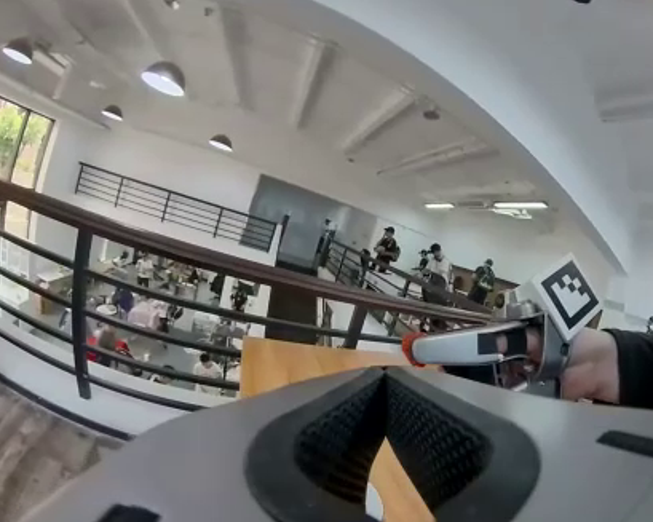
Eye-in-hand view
**Question:** Which object, the spot at pixel (x=572, y=310) or the spot at pixel (x=193, y=158), has more distance to the camera?
**Answer:** spot at pixel (x=193, y=158)

**Question:** Would you say the spot at pixel (x=428, y=88) is behind the spot at pixel (x=214, y=162), depth-wise, from the camera's view? (yes/no)
**Answer:** No

**Question:** Estimate the camera's range to the spot at pixel (x=323, y=166). Give it in centimeters.
**Answer:** 552

